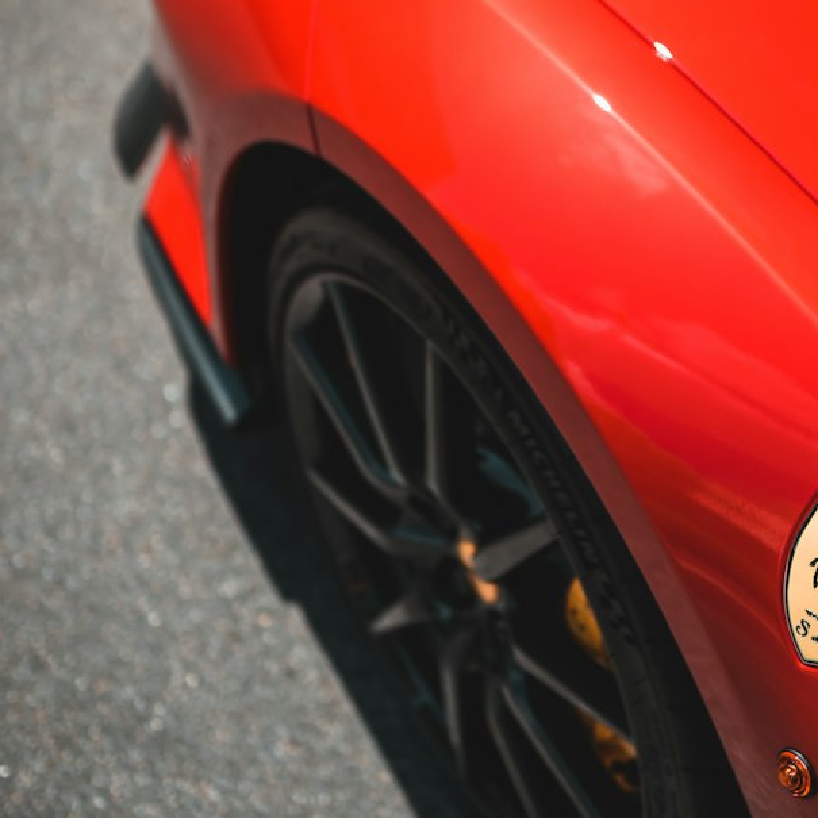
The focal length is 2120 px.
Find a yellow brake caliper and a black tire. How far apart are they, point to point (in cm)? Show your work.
Yellow brake caliper: pixel (592, 725), depth ≈ 191.7 cm
Black tire: pixel (506, 590), depth ≈ 189.9 cm
Offset across the image ≈ 14.8 cm
Depth offset = 191.7 - 189.9 = 1.8 cm
Straight-line distance = sqrt(offset across the image^2 + depth offset^2) = sqrt(14.8^2 + 1.8^2) = 14.9 cm
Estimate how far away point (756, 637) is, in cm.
152.9
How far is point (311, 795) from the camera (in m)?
2.135
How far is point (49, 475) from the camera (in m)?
2.383
